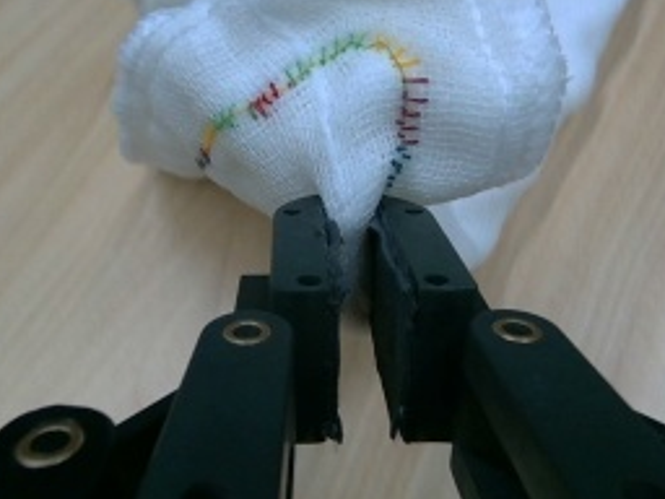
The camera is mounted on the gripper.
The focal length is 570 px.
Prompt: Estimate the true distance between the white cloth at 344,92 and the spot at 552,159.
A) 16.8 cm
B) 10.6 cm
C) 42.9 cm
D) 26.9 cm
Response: B

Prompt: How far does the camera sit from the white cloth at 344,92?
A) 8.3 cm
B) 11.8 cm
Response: B

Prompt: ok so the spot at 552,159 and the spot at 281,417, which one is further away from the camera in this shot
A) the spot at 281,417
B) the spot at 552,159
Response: B

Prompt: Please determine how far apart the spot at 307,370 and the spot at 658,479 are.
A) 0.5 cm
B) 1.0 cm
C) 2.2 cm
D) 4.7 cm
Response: D

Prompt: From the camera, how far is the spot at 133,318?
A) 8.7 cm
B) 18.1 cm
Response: B

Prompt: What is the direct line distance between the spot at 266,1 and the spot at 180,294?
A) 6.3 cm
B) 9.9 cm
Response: B

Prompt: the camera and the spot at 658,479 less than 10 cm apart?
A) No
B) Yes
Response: B

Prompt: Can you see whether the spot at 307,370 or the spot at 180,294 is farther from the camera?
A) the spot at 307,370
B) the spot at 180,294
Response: B

